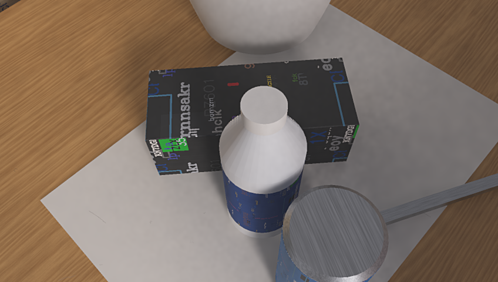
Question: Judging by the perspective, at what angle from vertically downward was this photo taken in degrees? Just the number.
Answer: 32

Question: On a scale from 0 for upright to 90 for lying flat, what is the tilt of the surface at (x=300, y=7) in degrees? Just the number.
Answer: 12

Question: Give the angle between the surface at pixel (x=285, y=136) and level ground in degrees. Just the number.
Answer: 59

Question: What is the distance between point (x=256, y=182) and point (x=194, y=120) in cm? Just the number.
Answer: 11.0

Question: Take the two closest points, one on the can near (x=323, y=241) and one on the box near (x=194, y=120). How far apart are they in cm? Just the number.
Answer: 8.0

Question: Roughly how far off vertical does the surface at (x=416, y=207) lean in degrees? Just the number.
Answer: 90

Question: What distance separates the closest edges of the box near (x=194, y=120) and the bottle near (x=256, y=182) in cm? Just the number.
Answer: 0.8

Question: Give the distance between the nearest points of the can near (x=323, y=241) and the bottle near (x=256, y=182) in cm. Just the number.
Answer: 1.7

